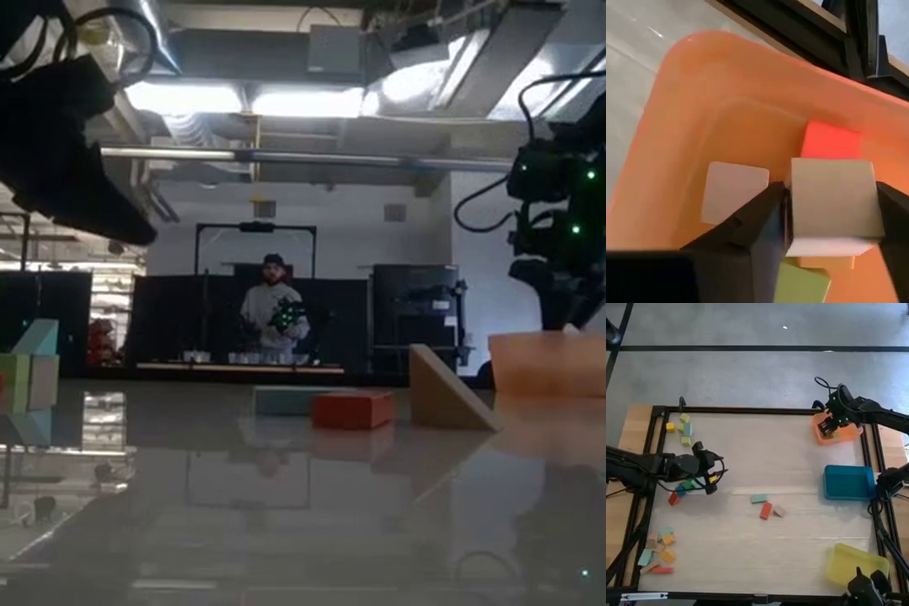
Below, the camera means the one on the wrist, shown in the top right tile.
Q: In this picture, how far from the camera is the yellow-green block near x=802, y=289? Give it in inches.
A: About 5.6 in.
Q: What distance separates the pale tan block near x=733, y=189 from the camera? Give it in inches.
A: About 6.1 in.
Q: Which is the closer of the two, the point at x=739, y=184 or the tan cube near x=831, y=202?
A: The tan cube near x=831, y=202.
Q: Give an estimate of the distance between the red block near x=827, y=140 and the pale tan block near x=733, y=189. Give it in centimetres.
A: About 5.9 cm.
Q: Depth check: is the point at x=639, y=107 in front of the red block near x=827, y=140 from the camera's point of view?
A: No.
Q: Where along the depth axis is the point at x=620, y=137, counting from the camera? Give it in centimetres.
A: About 18.3 cm.
